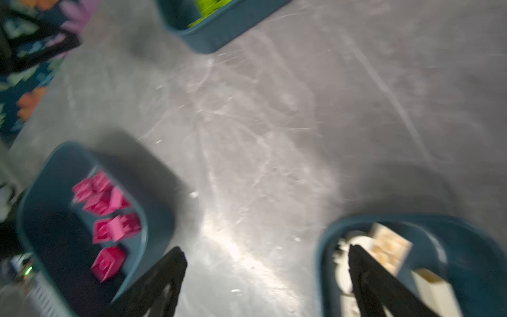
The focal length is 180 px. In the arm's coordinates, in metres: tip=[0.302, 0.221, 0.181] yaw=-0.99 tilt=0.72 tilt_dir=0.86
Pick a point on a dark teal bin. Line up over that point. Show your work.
Dark teal bin: pixel (242, 13)
Going straight down, the gripper lands at: (290, 216)
Gap right in the picture ≈ -0.063 m
Gap up in the picture ≈ 0.292 m
Picture right, in the arm's axes = (cos(yaw), sin(yaw)) = (cos(-0.99), sin(-0.99)) = (0.549, -0.836)
Picture up, in the arm's axes = (-sin(yaw), cos(yaw)) = (0.836, 0.549)
Move = gap right · picture right + gap up · picture up = -0.063 · (0.549, -0.836) + 0.292 · (0.836, 0.549) = (0.210, 0.213) m
Goal = tip + move = (0.302, 0.221) + (0.210, 0.213) = (0.512, 0.434) m
Distance to move = √(0.210² + 0.213²) = 0.299 m
Lined up before moving (within 0.02 m)? 0.299 ≥ 0.02, so no
